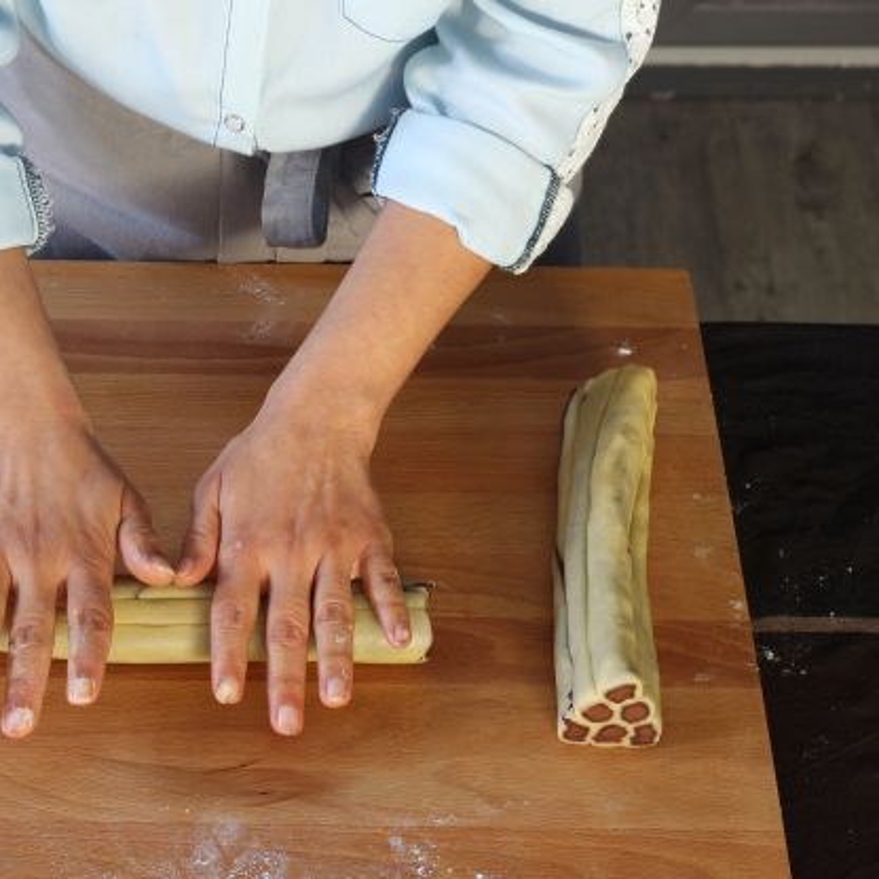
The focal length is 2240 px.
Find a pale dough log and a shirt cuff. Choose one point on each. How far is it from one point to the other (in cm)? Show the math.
Pale dough log: pixel (163, 622), depth ~ 120.9 cm
Shirt cuff: pixel (470, 184), depth ~ 122.4 cm
Offset across the image ~ 29.0 cm
Depth offset = 122.4 - 120.9 = 1.5 cm
Distance = sqrt(offset across the image**2 + depth offset**2) = sqrt(29.0**2 + 1.5**2) = 29.0 cm
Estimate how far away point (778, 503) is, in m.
1.465
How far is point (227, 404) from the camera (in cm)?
134.1
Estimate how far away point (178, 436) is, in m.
1.324
